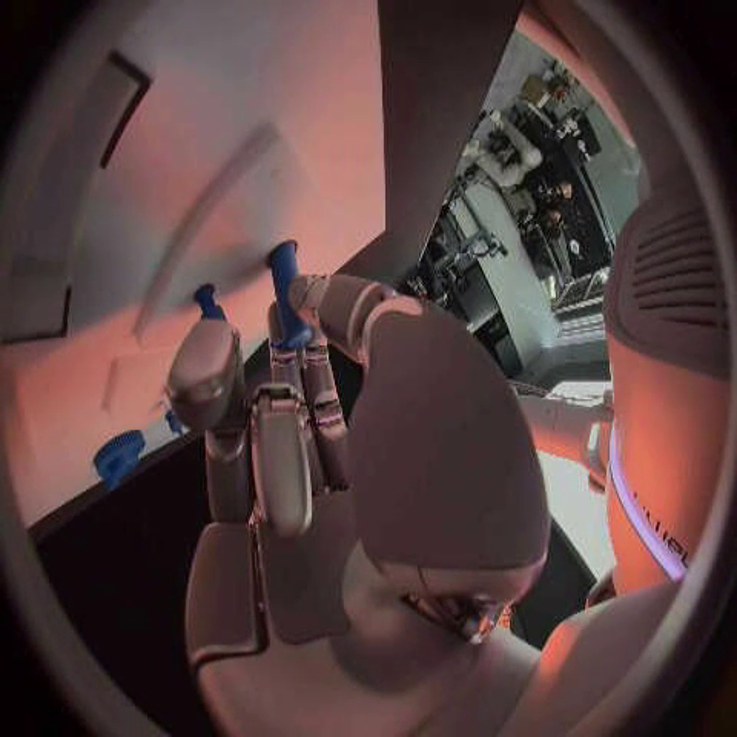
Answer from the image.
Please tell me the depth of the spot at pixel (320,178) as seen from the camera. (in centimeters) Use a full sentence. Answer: Relative to the camera, the spot at pixel (320,178) sits at a depth of 9.2 cm.
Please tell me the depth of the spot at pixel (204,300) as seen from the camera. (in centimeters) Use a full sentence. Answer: Relative to the camera, the spot at pixel (204,300) sits at a depth of 8.6 cm.
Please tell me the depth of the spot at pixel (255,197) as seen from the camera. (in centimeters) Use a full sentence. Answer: Relative to the camera, the spot at pixel (255,197) sits at a depth of 7.1 cm.
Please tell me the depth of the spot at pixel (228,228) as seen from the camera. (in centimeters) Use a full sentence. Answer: Relative to the camera, the spot at pixel (228,228) sits at a depth of 7.1 cm.
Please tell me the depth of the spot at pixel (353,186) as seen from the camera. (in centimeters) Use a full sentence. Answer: Relative to the camera, the spot at pixel (353,186) sits at a depth of 11.5 cm.
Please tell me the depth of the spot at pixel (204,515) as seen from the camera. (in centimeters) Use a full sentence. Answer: Relative to the camera, the spot at pixel (204,515) sits at a depth of 29.1 cm.
